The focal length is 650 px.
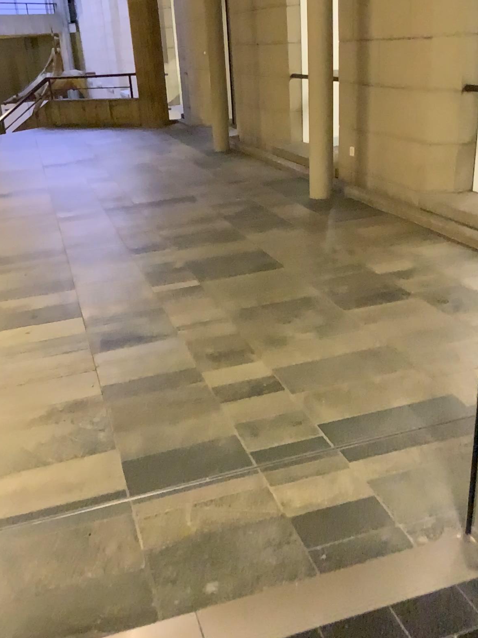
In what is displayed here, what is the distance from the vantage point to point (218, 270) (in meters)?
4.27

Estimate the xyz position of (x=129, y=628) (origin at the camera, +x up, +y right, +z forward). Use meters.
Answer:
(-0.80, -0.28, 1.70)

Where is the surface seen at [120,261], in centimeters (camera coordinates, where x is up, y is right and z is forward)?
(41, -83, 457)

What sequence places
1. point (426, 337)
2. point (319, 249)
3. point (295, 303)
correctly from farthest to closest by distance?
point (319, 249) > point (295, 303) > point (426, 337)

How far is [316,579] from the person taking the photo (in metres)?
1.81

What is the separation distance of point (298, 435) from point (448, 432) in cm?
55

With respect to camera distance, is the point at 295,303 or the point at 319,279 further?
the point at 319,279

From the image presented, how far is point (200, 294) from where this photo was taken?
12.7ft

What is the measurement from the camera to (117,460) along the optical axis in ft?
7.85

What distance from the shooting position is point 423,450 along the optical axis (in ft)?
7.63

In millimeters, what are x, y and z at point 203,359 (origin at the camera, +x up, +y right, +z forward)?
(-192, -169, 3108)

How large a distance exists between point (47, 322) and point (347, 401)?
72.2 inches

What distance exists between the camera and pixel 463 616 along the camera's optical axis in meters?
1.67

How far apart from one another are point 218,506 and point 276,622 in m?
0.49

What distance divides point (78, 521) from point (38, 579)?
10.0 inches

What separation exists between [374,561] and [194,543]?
532 mm

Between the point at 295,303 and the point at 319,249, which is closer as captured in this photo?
the point at 295,303

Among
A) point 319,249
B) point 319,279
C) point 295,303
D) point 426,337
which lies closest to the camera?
point 426,337

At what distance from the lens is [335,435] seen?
8.06 ft

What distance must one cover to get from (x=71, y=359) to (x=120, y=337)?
303 mm

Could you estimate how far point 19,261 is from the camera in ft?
15.5

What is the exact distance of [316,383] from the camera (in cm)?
282

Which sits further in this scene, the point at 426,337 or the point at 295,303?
the point at 295,303
